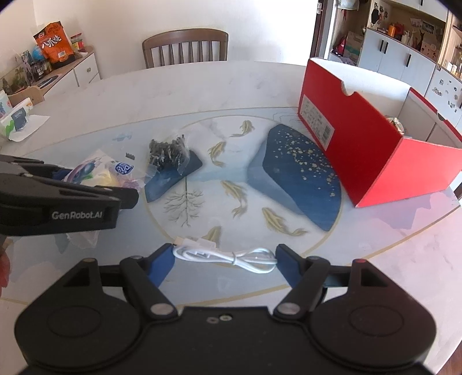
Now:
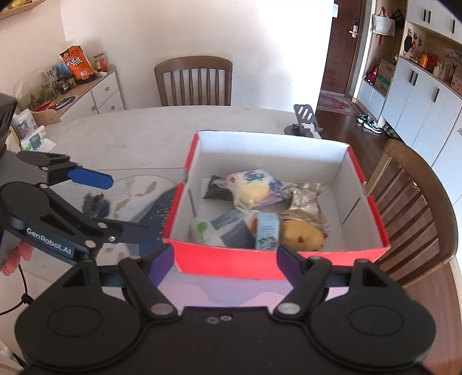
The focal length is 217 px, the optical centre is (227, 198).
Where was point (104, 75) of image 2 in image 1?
[84, 56]
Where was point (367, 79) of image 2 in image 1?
[334, 52]
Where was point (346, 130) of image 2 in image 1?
hidden
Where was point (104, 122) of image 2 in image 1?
[116, 82]
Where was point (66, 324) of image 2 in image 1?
on the gripper
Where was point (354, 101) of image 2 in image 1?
hidden
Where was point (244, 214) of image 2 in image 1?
hidden
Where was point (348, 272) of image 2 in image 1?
on the gripper
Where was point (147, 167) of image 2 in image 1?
[222, 109]
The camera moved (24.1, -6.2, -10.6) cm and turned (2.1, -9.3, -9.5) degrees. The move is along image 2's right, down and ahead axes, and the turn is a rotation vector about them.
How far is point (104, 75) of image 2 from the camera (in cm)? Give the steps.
Same point in image 1: (84, 56)
Lens distortion: too large to triangulate
Depth by eye ≈ 89.7 cm
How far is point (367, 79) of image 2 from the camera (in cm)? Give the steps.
Same point in image 1: (334, 52)
Lens distortion: too large to triangulate
Depth by eye ≈ 185.2 cm
